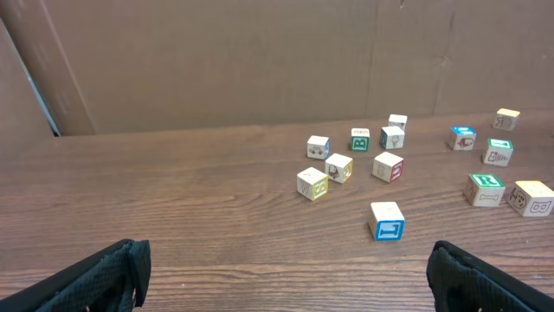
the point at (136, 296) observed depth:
9.2 centimetres
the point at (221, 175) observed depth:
45.6 centimetres
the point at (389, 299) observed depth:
25.6 centimetres
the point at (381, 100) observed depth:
61.0 centimetres
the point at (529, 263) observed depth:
28.0 centimetres
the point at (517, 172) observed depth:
41.3 centimetres
